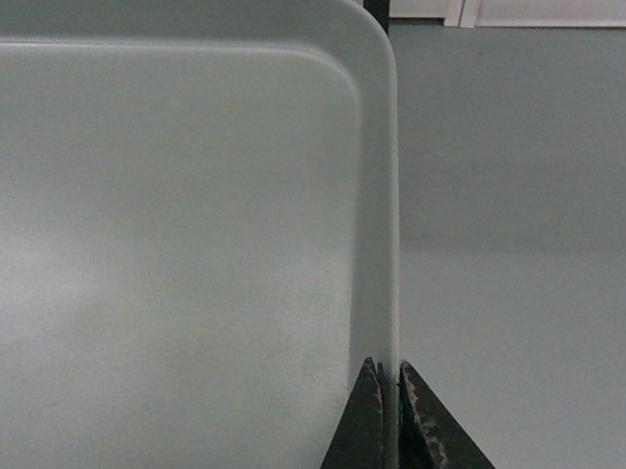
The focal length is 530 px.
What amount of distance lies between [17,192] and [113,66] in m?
0.045

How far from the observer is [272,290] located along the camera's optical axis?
4.60 inches

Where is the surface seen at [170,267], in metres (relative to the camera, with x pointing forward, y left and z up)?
(0.120, 0.032, -0.008)

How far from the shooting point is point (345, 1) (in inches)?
5.52

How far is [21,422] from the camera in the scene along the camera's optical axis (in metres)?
0.103

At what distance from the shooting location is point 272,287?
11.7 centimetres

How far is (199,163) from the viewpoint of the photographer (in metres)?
0.135

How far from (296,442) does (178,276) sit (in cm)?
4.5

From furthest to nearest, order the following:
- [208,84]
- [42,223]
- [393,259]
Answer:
[208,84] > [42,223] > [393,259]

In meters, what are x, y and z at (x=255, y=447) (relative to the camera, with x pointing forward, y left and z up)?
(0.100, 0.011, -0.041)

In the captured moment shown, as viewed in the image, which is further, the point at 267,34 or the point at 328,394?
the point at 267,34

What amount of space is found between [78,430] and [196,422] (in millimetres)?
23

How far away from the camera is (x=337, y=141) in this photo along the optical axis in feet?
0.451

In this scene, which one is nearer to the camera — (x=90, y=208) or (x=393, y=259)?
(x=393, y=259)

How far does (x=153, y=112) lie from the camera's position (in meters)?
0.143

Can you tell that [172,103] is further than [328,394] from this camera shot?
Yes

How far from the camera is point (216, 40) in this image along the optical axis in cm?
15.1

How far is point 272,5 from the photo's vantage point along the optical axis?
142mm

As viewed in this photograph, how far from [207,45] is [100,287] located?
0.249 feet

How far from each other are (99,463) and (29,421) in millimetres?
17

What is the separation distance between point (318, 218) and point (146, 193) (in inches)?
1.68

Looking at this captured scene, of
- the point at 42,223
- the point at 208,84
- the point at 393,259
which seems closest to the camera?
the point at 393,259

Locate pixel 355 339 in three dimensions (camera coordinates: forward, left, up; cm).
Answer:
(10.7, -0.9, -2.2)
